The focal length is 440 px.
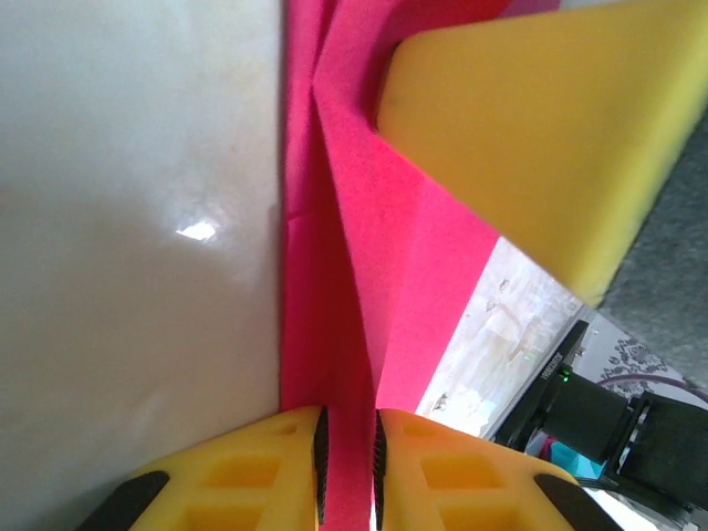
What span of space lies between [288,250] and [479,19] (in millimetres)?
53

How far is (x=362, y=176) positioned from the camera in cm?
7.2

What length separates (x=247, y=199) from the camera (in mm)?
61

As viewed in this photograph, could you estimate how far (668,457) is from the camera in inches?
12.58

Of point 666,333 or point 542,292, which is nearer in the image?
point 666,333

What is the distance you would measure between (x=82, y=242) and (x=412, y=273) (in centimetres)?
6.9

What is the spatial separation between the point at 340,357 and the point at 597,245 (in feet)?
0.168

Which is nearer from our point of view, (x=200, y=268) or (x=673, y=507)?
(x=200, y=268)

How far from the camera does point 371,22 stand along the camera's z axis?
61 mm

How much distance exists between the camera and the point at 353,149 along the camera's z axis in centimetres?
6.9

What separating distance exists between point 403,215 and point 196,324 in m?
0.044

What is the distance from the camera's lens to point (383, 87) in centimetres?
6.6

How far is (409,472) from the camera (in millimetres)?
65

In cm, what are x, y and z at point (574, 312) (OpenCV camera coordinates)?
(20.8, 3.9, 39.4)

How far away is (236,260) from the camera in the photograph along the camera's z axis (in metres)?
0.064

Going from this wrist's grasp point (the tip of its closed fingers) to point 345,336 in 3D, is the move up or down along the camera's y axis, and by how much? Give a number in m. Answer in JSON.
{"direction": "up", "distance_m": 0.021}

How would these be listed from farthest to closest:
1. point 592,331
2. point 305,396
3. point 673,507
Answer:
point 592,331
point 673,507
point 305,396

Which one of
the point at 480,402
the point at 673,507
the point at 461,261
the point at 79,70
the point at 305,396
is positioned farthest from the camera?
the point at 673,507

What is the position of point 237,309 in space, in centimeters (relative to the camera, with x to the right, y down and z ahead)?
(-1.7, 0.6, 6.8)

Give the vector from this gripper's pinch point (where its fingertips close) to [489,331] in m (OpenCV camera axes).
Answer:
(0.061, -0.007, 0.094)

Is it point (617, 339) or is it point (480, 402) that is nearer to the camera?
point (480, 402)

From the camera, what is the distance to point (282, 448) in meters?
0.072

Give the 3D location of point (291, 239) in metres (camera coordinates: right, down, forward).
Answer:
(-0.009, -0.005, 0.069)

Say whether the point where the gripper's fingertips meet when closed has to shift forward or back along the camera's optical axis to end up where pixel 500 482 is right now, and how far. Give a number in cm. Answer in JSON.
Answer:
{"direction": "back", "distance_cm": 3.0}

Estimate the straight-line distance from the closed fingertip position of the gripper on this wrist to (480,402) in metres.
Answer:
0.164
